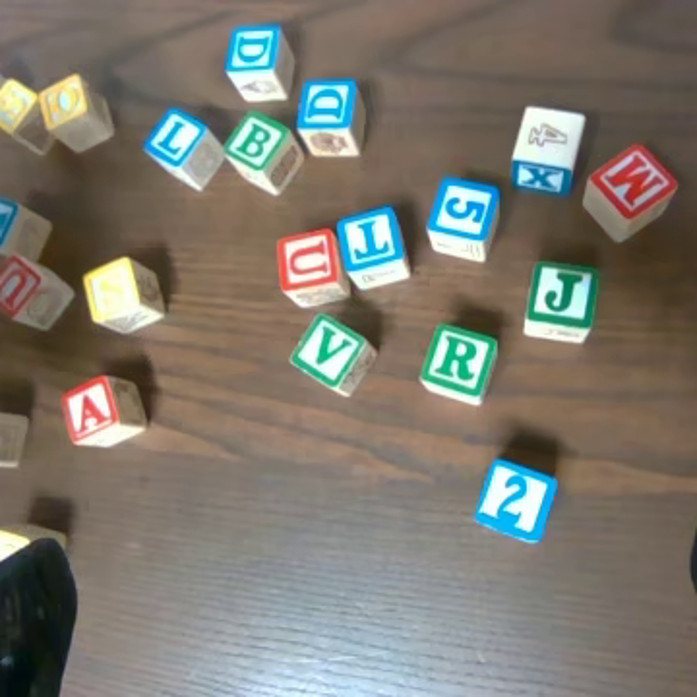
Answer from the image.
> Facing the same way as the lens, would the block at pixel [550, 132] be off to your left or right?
Right
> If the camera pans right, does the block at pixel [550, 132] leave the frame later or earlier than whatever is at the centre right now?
Later
